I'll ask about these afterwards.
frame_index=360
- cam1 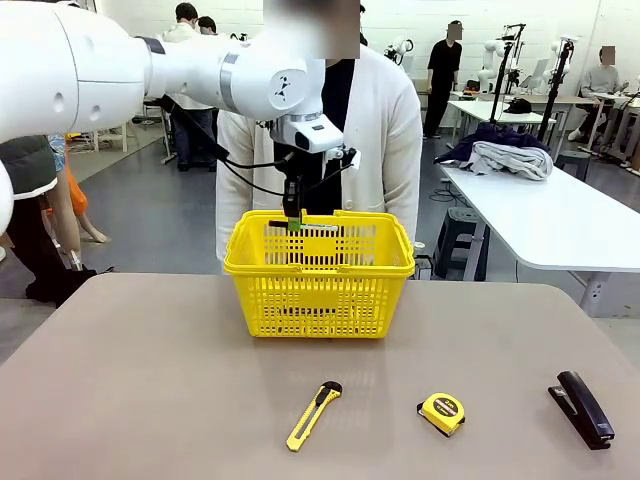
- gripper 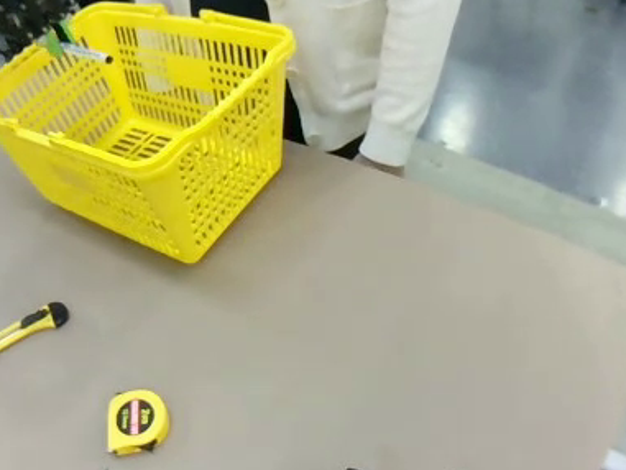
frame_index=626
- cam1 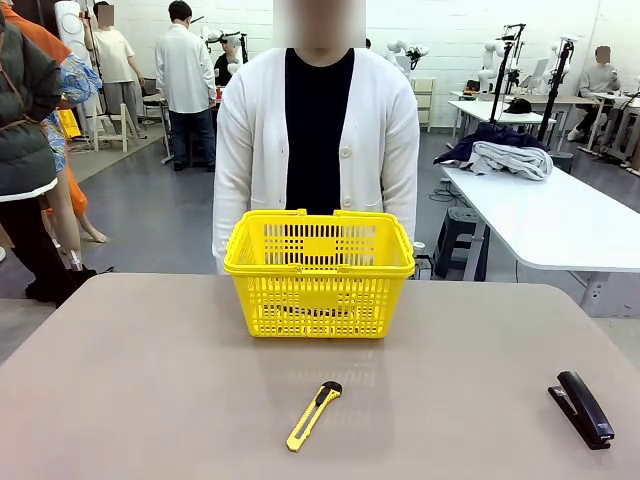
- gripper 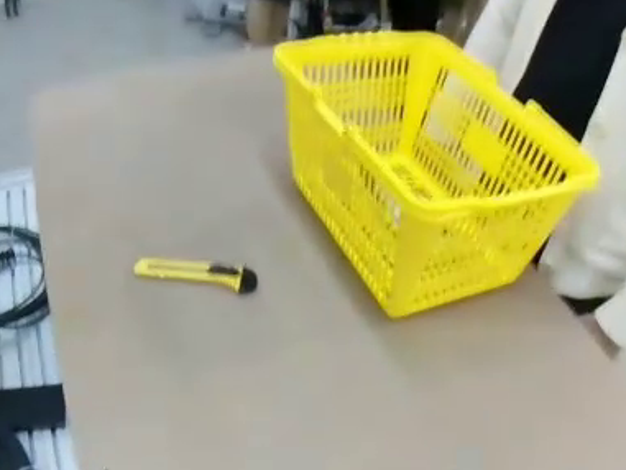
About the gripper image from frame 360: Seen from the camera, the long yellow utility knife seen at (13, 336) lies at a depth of 61.7 cm.
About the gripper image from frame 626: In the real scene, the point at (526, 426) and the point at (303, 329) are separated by 26.2 cm, point to point.
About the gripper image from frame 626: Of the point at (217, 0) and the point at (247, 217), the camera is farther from the point at (217, 0).
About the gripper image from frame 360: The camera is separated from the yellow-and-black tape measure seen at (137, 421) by 52.1 cm.
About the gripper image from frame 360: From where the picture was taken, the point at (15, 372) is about 59.4 cm away.
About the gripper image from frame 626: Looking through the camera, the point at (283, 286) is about 68.1 cm away.
